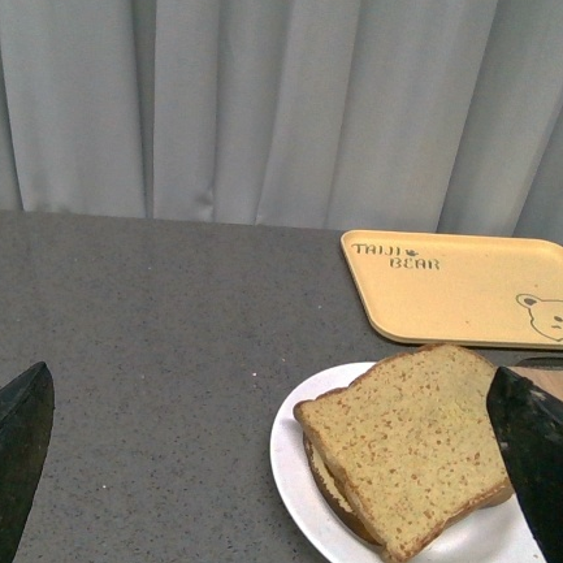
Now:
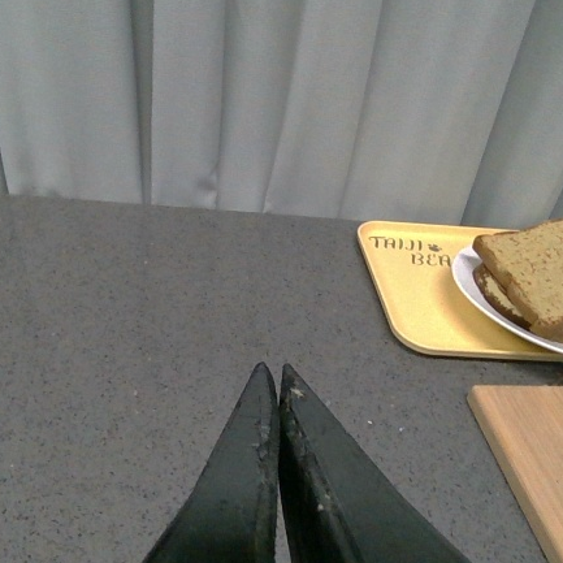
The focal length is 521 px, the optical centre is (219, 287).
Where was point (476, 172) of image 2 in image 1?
[447, 184]
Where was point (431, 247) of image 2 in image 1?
[408, 252]
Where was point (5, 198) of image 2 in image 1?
[21, 214]
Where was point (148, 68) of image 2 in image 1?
[151, 96]
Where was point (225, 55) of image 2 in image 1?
[219, 84]
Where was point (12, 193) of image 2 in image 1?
[27, 209]
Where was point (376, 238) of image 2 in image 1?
[358, 245]
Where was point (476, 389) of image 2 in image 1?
hidden
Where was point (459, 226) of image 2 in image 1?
[434, 234]
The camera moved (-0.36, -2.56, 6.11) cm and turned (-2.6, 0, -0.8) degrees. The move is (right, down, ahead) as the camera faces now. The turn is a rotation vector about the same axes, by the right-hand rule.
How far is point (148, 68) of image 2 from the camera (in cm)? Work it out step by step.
In image 1: (151, 96)
Lens distortion: small
With the camera's turn undone = (151, 96) rotated by (2.6, 0, 0.8) degrees = (153, 68)
Disparity in x = 153 − 148 = 5 px, too small to triangulate
Estimated depth ≈ 58.0 cm
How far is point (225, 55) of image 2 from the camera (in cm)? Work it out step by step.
In image 1: (219, 84)
Lens distortion: small
With the camera's turn undone = (219, 84) rotated by (2.6, 0, 0.8) degrees = (222, 56)
Disparity in x = 222 − 225 = -3 px, too small to triangulate
Estimated depth ≈ 56.3 cm
